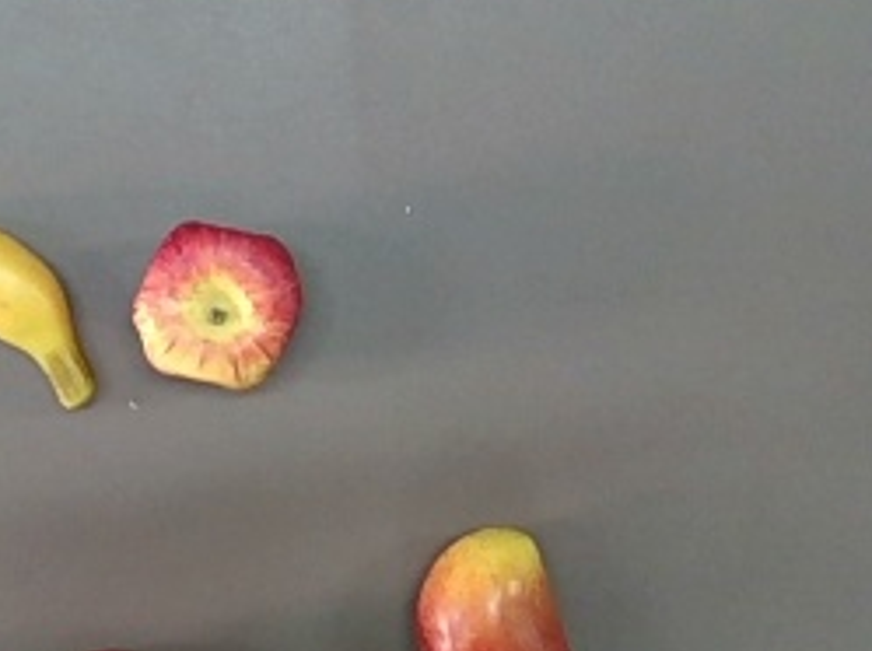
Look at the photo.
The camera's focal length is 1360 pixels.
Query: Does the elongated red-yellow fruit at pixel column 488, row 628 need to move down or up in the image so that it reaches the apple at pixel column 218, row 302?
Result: up
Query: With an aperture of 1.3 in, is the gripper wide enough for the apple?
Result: no
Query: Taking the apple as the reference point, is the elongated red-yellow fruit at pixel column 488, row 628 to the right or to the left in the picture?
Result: right
